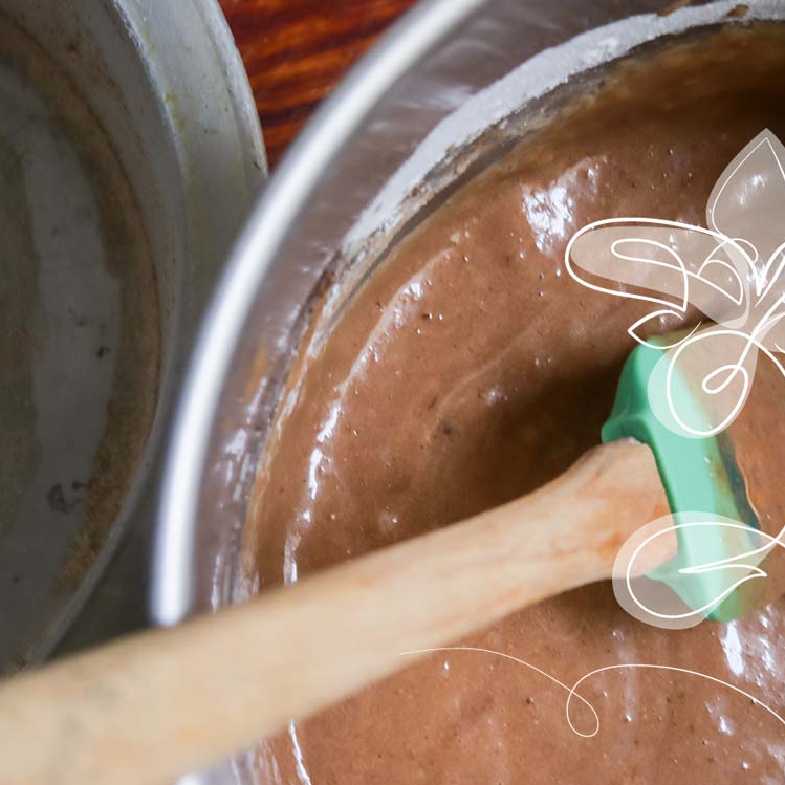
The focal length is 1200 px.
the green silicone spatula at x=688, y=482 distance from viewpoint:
223 mm
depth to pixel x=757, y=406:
245 mm
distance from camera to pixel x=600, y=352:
249 mm
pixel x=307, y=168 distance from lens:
182 mm
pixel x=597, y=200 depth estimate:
251 mm
